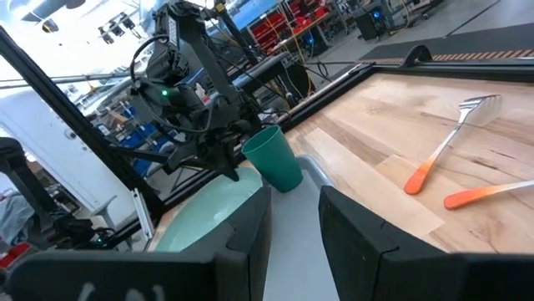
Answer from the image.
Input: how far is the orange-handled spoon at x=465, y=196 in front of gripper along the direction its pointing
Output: 0.143 m along the approach axis.
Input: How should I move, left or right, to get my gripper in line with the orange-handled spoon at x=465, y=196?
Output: Right, as far as I can tell.
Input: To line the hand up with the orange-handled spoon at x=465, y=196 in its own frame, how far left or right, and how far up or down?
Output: It's 0.188 m to the right and 0.082 m down in the gripper's frame.
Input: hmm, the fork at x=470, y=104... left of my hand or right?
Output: Looks like right.
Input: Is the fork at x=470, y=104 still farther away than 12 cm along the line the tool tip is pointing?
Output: Yep.
